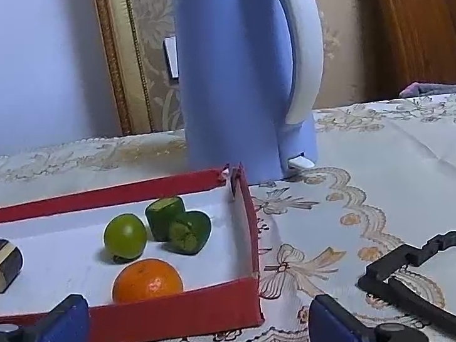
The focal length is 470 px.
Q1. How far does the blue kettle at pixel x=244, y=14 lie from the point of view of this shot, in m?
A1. 0.435 meters.

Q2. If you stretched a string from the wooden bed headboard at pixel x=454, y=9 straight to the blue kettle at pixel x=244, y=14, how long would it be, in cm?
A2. 86.8 centimeters.

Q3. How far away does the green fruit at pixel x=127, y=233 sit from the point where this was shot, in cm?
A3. 36.3 centimeters.

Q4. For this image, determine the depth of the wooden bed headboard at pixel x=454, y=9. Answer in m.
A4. 0.995 meters.

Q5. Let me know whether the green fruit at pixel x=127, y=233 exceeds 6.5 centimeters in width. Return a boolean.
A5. False

